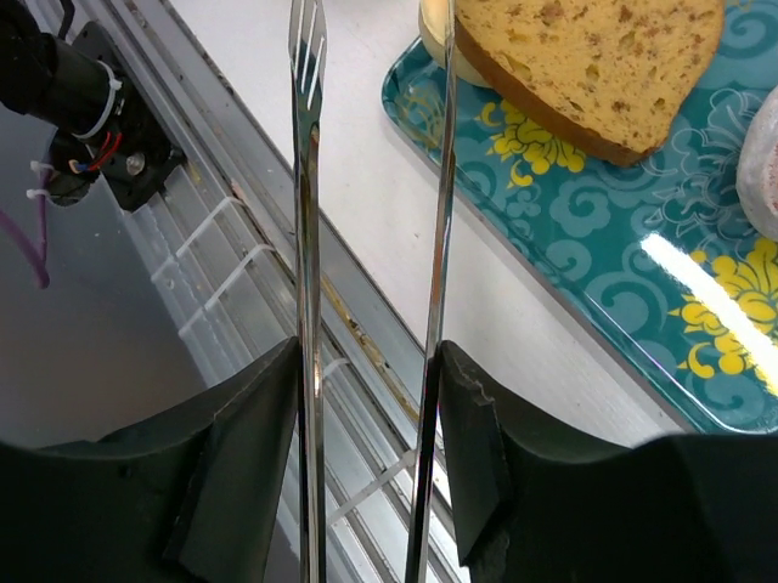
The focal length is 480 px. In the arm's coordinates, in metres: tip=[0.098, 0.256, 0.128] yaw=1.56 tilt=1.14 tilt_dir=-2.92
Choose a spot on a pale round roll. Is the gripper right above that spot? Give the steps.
Pale round roll: pixel (435, 51)
Where the gripper would land: (470, 368)
Error right in the picture ~ 0.003 m
Error up in the picture ~ 0.145 m
Picture right, in the arm's axes = (cos(yaw), sin(yaw)) = (cos(1.56), sin(1.56)) = (0.011, 1.000)
Picture up, in the arm's axes = (-sin(yaw), cos(yaw)) = (-1.000, 0.011)
Move = error right * picture right + error up * picture up = 0.003 * (0.011, 1.000) + 0.145 * (-1.000, 0.011) = (-0.145, 0.005) m
Target = tip + move = (0.098, 0.256) + (-0.145, 0.005) = (-0.047, 0.261) m
Length of the move = sqrt((-0.145)**2 + 0.005**2) = 0.145 m
Lined up (within 0.02 m)? 0.145 >= 0.02, so no
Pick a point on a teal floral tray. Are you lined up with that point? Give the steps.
Teal floral tray: pixel (649, 245)
Where the gripper would land: (470, 368)
Error right in the picture ~ 0.087 m
Error up in the picture ~ 0.054 m
Picture right, in the arm's axes = (cos(yaw), sin(yaw)) = (cos(1.56), sin(1.56)) = (0.011, 1.000)
Picture up, in the arm's axes = (-sin(yaw), cos(yaw)) = (-1.000, 0.011)
Move = error right * picture right + error up * picture up = 0.087 * (0.011, 1.000) + 0.054 * (-1.000, 0.011) = (-0.053, 0.088) m
Target = tip + move = (0.098, 0.256) + (-0.053, 0.088) = (0.045, 0.344) m
Length of the move = sqrt((-0.053)**2 + 0.088**2) = 0.103 m
Lined up (within 0.02 m)? 0.103 >= 0.02, so no
